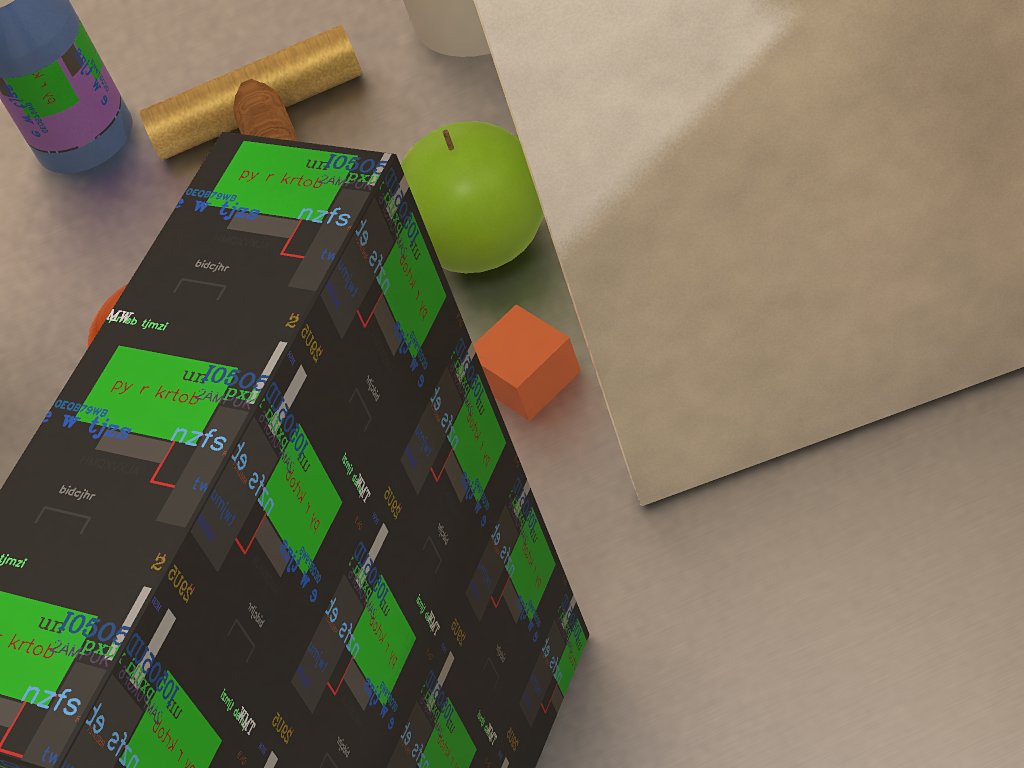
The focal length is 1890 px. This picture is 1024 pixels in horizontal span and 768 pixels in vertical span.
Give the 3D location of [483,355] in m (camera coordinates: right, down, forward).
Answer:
(-0.012, -0.012, 0.797)

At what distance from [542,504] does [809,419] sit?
11.4cm

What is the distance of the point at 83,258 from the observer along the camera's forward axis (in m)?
0.927

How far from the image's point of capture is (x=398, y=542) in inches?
22.26

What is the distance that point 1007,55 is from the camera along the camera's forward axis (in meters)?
0.624

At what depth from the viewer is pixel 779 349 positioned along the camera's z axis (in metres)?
0.706

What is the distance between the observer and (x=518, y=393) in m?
0.785

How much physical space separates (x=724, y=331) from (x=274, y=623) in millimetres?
246

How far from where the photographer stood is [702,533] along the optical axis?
0.745 meters

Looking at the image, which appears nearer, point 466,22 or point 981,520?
point 981,520

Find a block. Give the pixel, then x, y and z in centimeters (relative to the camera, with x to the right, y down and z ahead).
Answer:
[526, 361], at (0.6, -0.9, 78.9)

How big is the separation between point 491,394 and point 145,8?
0.515m

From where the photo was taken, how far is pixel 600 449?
782 mm

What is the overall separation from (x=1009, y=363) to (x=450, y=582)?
270mm

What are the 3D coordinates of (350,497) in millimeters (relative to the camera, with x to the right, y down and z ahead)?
(-46, 32, 533)

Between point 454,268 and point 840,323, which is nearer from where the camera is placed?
point 840,323

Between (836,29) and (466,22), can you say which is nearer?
(836,29)

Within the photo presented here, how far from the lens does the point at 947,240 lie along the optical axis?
68.5 cm
